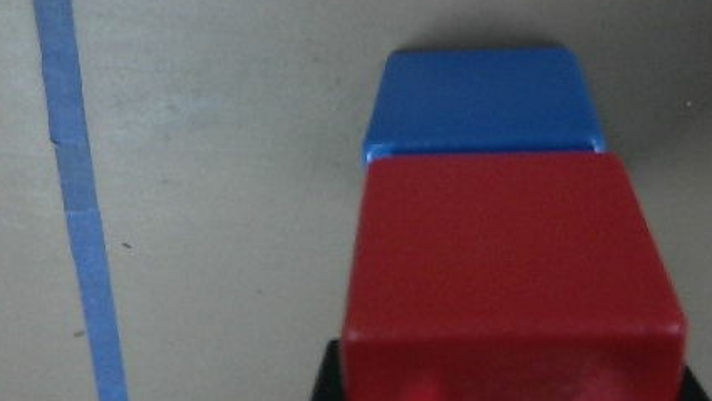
what's the in-plane offset to the blue block near (444, 101) from the tool tip's line
Give it in centimeters.
Answer:
1.1 cm left, 5.5 cm up.
How far in front of the end effector tip, along its axis, is the blue block near (444, 101), in centimeters?
Answer:
Approximately 2.0 cm.
Tell me the gap between the fingertips and the red block near (515, 328). Give it in centimeters.
Answer:
Approximately 5.6 cm.
